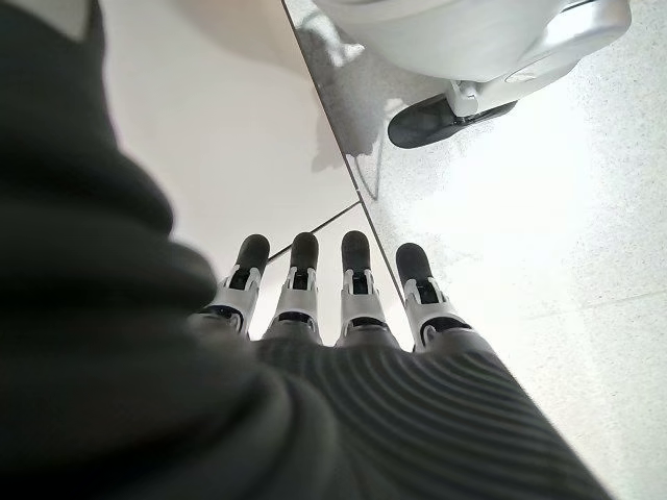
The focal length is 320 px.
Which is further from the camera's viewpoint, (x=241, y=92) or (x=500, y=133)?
(x=500, y=133)

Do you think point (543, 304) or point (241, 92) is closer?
point (241, 92)

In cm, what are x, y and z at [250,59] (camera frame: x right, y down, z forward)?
(-7.8, -21.8, 42.4)

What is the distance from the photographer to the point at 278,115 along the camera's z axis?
43.6 cm

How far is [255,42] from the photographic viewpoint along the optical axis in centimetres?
45.7

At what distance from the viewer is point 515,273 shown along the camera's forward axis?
1.760ft

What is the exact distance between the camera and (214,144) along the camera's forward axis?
0.292 m

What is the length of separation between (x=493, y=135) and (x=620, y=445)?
0.523 m

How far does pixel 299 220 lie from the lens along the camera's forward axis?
0.380m

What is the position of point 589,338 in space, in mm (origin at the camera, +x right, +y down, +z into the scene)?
(429, 166, 523)

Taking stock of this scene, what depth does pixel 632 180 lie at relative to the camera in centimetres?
48.1

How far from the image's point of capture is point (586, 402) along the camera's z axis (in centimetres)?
53.6

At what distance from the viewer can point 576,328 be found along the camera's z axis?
52.6 centimetres

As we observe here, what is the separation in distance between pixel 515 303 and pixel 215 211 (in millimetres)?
511

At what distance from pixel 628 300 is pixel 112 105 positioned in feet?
2.245

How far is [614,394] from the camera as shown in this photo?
0.521 metres

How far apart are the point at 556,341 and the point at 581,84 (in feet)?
1.269

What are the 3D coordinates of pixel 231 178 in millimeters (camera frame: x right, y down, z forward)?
(-73, -48, 297)

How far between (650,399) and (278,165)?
654 millimetres

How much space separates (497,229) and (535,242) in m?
0.056
